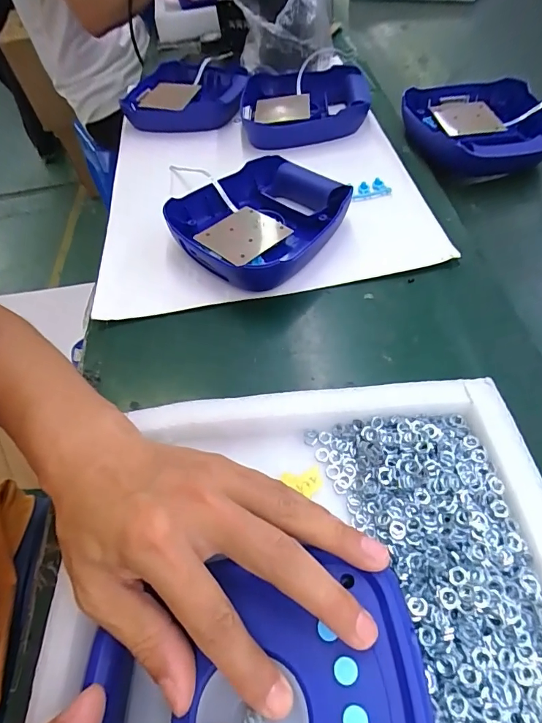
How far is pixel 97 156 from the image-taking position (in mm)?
1120

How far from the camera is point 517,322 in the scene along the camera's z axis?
38.6 centimetres

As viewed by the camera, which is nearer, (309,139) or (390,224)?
(390,224)

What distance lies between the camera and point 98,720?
19.3 centimetres

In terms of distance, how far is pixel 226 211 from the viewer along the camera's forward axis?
495 millimetres

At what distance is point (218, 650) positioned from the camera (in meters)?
0.194

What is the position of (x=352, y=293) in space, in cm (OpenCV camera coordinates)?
(8.1, -6.8, 42.4)

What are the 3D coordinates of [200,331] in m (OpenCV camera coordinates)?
(-0.070, -0.029, 0.421)

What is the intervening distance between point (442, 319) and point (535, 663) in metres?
0.267

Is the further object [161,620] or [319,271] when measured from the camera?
[319,271]

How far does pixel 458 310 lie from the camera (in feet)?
1.316

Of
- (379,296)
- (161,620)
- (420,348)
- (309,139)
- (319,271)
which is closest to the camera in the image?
(161,620)

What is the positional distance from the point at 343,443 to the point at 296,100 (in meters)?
0.581

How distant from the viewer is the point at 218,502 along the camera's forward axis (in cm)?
22.0

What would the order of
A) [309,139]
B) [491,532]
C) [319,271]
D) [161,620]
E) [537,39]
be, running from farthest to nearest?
[537,39], [309,139], [319,271], [491,532], [161,620]

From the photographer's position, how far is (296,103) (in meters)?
0.664

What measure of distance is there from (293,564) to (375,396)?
13.9cm

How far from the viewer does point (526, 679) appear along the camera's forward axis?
21.1 cm

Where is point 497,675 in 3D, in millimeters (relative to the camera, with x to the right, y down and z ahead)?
(113, 157, 213)

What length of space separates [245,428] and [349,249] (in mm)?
287

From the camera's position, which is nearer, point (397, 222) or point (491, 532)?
point (491, 532)

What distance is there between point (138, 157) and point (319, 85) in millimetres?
309

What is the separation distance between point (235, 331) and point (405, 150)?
0.357 meters
